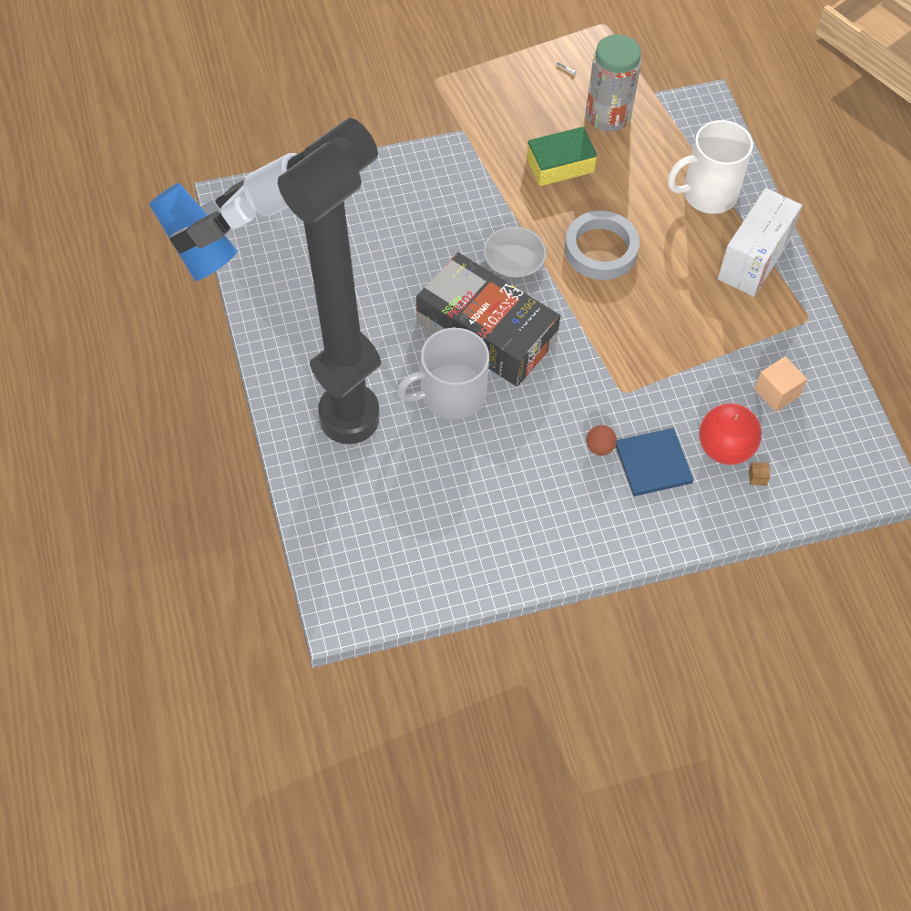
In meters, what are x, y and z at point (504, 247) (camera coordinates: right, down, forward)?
(0.069, -0.295, 2.143)

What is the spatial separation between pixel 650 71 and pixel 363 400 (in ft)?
5.38

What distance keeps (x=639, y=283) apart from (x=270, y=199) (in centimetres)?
55.6

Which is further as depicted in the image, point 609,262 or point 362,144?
point 609,262

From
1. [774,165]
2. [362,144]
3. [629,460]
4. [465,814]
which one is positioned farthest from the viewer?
[774,165]

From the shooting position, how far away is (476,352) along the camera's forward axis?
6.552 ft

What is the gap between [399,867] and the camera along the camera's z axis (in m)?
2.43

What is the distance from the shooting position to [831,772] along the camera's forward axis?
2.52 metres

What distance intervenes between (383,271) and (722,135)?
20.54 inches

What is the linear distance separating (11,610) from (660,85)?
1.74 meters

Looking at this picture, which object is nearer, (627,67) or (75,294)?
(627,67)

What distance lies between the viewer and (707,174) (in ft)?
6.96

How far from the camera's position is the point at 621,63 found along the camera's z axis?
2141 millimetres

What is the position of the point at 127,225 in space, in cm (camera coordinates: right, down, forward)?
(-66.1, -46.3, 304.6)

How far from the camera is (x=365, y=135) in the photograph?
5.914 ft

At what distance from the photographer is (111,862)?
2.42 metres

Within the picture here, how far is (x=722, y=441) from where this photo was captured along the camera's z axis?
6.325 ft
